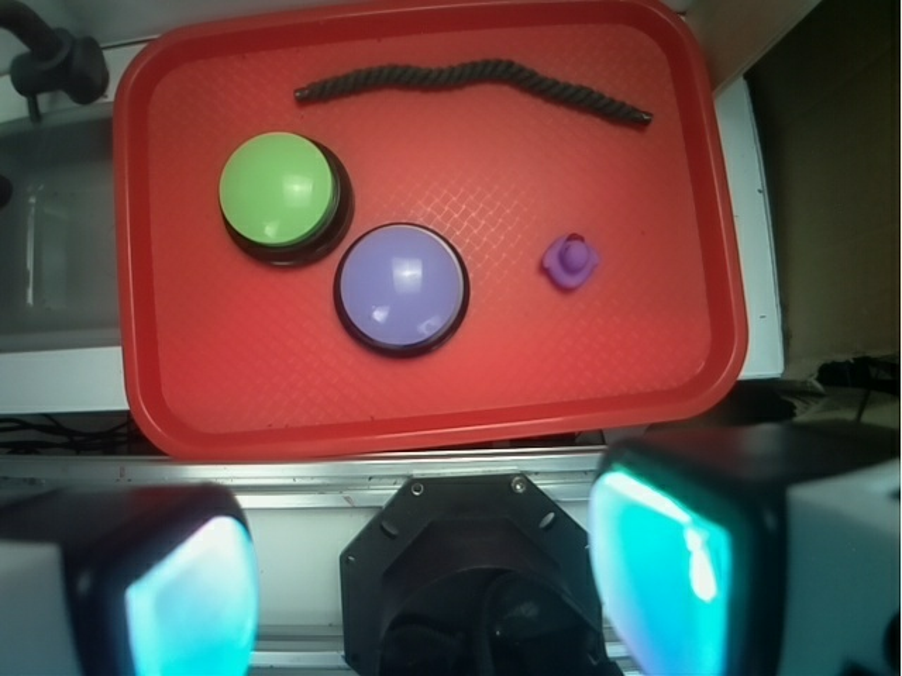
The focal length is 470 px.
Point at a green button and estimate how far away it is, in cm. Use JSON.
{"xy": [282, 192], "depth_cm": 28.2}
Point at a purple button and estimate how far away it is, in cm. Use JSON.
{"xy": [400, 288], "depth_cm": 28.3}
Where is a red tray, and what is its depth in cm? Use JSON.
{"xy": [183, 403], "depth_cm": 30.8}
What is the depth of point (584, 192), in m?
0.318
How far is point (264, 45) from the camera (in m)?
0.320
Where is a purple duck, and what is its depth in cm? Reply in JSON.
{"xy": [571, 261], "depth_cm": 29.0}
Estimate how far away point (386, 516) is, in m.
0.273
